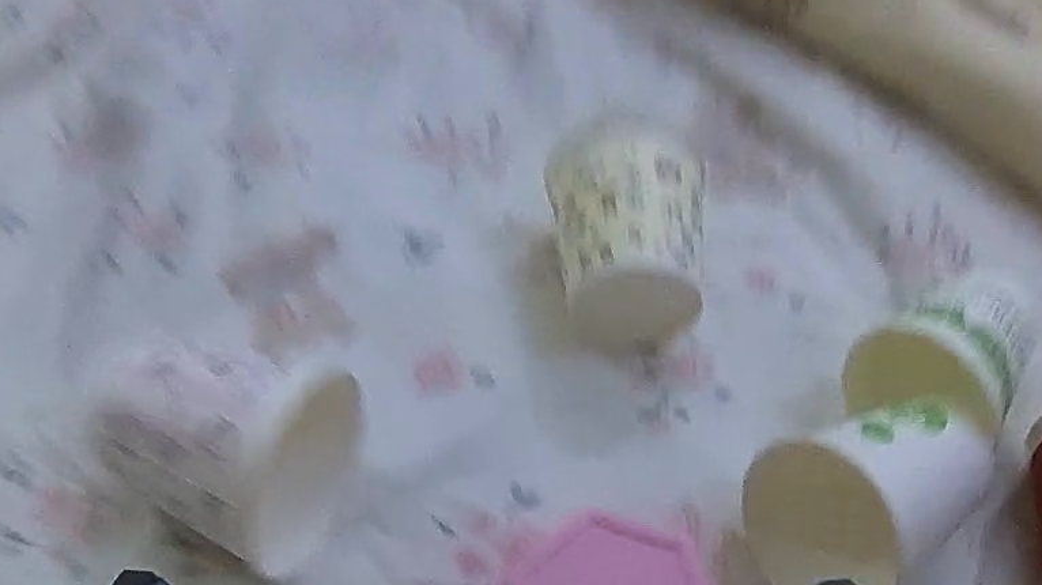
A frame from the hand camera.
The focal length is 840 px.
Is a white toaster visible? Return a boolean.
false
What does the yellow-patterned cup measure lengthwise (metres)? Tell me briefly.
close to 0.096 m
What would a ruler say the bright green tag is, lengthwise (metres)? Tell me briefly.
This image doesn't seem to have a bright green tag in it.
